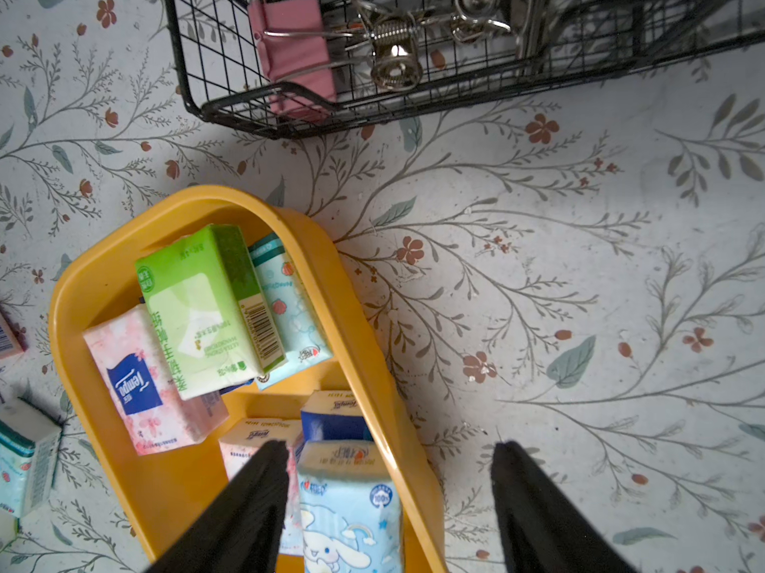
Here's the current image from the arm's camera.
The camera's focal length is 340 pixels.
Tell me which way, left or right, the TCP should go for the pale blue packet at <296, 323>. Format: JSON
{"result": "left"}
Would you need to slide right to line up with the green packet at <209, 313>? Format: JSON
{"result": false}
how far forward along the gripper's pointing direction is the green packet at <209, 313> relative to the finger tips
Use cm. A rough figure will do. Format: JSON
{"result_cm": 8}
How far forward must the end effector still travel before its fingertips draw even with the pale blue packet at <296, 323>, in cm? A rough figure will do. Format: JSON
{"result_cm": 10}
